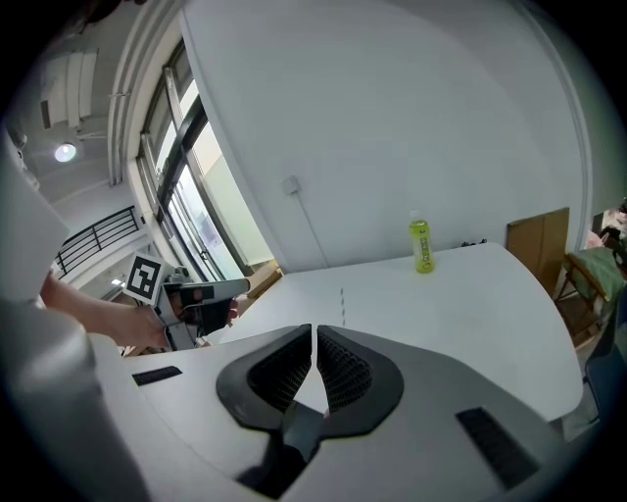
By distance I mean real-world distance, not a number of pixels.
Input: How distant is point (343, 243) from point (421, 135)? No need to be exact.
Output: 0.61 m
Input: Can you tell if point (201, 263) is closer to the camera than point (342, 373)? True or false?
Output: False
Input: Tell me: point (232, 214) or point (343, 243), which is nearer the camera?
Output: Point (343, 243)
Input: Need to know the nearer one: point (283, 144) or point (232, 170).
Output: Point (283, 144)
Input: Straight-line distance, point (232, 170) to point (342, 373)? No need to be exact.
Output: 1.07 m
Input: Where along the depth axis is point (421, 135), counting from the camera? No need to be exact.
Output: 0.42 m
